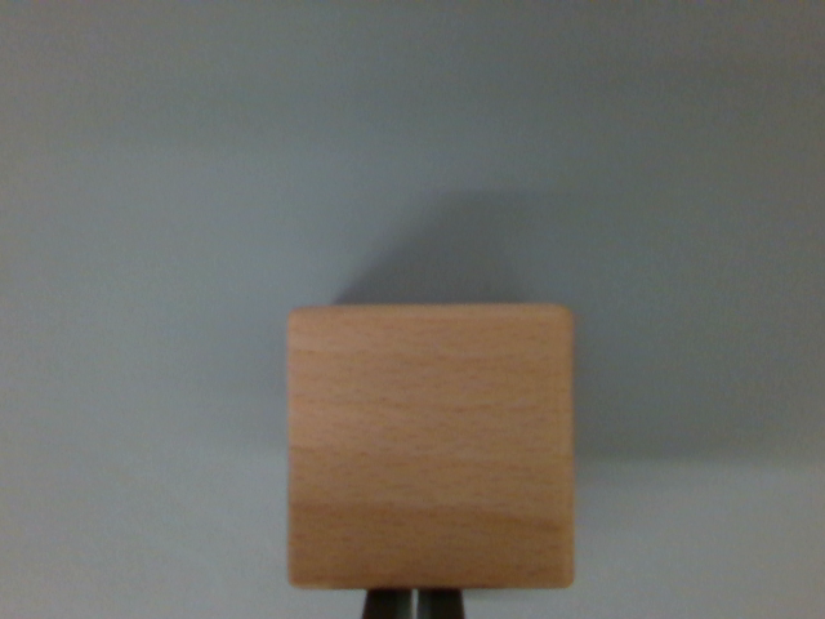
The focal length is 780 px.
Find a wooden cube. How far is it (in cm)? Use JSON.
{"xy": [429, 446], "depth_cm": 11.5}
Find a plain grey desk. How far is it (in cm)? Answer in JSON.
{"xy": [155, 194], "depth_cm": 15.8}
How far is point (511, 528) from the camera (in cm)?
11.5
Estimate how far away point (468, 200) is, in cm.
15.7
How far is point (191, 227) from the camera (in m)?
0.16
